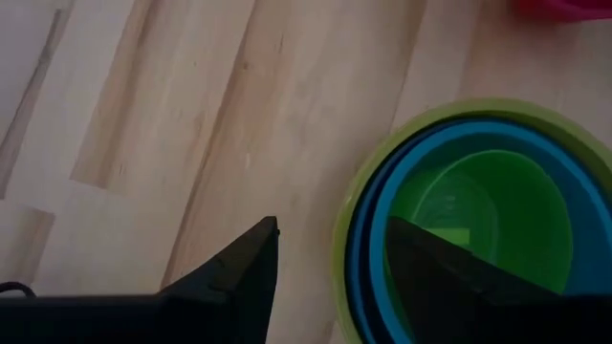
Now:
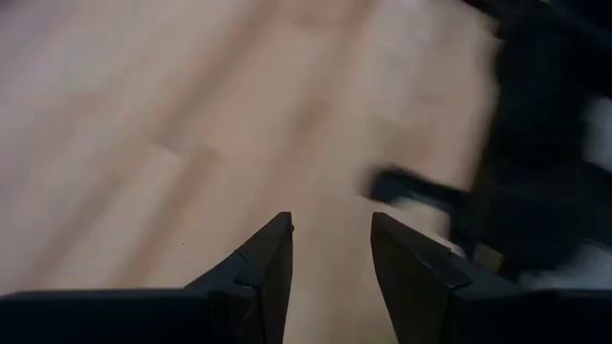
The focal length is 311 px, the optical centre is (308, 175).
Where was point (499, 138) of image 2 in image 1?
moved
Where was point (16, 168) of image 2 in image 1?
out of view
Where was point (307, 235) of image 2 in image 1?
[311, 47]
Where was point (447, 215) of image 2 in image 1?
moved
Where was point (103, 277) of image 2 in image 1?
[67, 132]
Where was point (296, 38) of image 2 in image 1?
out of view
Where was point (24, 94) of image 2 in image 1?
out of view
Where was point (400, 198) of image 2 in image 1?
moved
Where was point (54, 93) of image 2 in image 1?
out of view
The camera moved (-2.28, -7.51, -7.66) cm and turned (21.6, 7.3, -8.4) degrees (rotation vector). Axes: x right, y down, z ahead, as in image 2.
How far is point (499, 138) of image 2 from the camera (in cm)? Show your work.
Same point in image 1: it moved, so can't triangulate
Estimated depth ≈ 19.0 cm
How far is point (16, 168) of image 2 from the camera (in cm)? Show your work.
Same point in image 1: out of view, so can't triangulate
Estimated depth ≈ 31.2 cm
